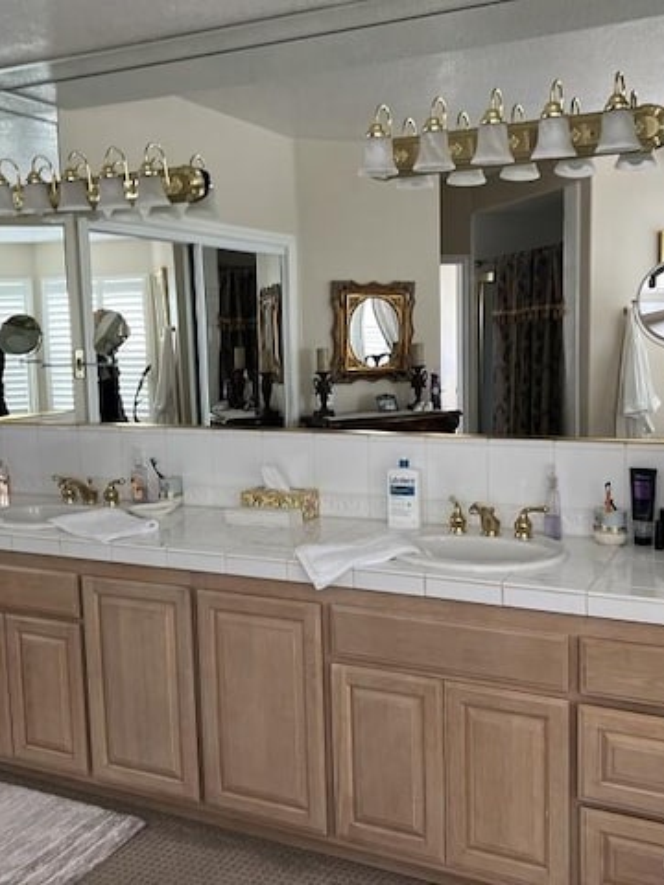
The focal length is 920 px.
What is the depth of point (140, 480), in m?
3.229
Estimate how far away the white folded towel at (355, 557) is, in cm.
234.4
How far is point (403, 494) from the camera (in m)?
2.729
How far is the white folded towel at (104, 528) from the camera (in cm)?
282.4
